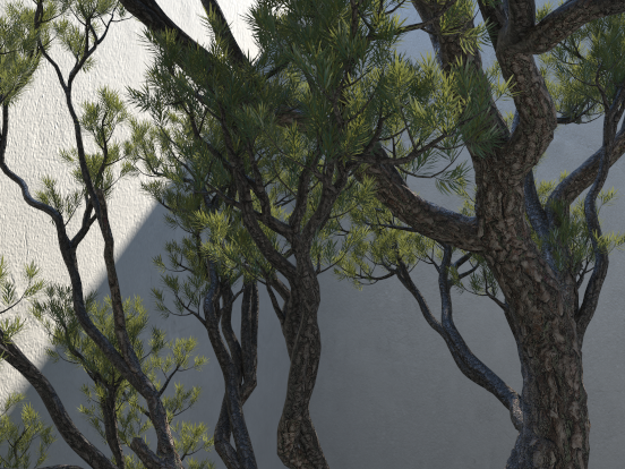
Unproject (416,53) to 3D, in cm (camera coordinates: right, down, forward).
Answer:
(52, -91, 513)

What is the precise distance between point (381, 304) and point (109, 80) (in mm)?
2027

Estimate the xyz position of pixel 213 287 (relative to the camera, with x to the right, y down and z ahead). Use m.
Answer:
(-0.25, 0.13, 2.51)

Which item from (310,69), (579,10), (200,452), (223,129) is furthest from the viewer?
(200,452)

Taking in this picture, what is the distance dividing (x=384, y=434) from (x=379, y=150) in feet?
10.7

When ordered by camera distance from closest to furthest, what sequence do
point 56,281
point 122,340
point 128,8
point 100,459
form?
point 128,8
point 100,459
point 122,340
point 56,281

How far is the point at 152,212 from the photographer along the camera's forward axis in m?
3.92

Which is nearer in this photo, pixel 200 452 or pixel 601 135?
pixel 200 452

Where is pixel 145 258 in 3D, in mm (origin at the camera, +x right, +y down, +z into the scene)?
(-646, 95, 3867)

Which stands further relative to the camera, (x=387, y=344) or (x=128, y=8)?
(x=387, y=344)

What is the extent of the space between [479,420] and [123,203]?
2.17 m

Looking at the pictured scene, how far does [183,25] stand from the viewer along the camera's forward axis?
420 cm

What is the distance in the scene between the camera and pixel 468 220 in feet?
6.64

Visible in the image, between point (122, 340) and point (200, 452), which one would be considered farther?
point (200, 452)

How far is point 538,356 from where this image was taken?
1973mm

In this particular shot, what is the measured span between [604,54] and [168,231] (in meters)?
2.24

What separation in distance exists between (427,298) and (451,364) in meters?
0.35

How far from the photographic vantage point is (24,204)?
319 cm

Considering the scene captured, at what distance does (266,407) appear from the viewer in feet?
16.1

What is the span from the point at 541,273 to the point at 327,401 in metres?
3.30

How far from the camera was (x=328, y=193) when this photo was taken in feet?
4.59

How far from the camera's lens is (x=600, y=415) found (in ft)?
15.4

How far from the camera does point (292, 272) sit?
169 cm
